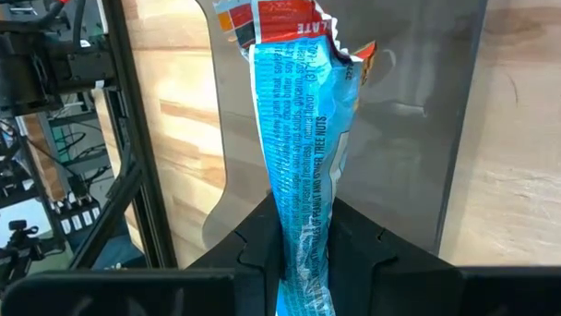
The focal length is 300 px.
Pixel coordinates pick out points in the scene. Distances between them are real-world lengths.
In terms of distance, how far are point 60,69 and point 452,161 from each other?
372mm

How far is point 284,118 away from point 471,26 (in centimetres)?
11.5

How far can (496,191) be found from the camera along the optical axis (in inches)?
5.88

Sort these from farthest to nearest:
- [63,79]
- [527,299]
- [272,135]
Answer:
[63,79] > [272,135] > [527,299]

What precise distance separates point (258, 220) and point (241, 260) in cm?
2.0

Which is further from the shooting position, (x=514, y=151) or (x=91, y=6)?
(x=91, y=6)

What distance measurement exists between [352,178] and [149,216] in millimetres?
346

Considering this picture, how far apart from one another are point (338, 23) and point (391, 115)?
2.43 inches

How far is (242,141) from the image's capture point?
269 millimetres

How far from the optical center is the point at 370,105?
17.8 centimetres

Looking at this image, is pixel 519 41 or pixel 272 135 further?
pixel 519 41

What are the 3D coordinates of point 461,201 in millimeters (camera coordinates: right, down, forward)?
(97, 23, 161)

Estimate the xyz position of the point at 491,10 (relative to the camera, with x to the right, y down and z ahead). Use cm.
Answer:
(9.0, -6.3, 12.9)

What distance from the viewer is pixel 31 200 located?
4.323 feet

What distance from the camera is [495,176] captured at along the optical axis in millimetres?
148

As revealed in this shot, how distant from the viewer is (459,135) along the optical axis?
5.98 inches

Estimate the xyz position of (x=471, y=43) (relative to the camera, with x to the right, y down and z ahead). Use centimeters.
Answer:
(8.7, -5.2, 13.6)

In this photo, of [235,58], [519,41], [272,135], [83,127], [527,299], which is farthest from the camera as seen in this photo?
[83,127]

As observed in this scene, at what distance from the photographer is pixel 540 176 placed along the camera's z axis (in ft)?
0.446

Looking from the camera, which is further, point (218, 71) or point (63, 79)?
point (63, 79)

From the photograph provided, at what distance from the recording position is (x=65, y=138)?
1904mm

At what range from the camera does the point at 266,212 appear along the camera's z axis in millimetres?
87

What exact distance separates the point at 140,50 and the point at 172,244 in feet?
0.923
